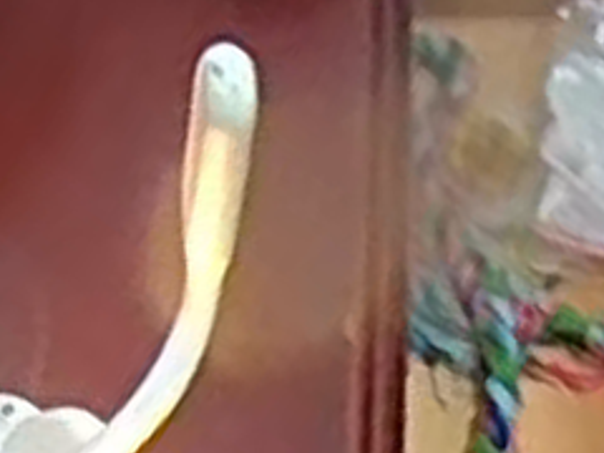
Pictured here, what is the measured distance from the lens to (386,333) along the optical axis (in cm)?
57.3

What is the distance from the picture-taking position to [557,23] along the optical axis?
2.650 feet

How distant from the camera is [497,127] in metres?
0.80

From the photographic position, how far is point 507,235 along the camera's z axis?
77.3 centimetres

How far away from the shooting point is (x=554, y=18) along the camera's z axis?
0.81 meters

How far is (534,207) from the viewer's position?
78.0 centimetres

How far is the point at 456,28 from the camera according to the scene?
2.703 feet

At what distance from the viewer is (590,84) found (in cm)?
80.1
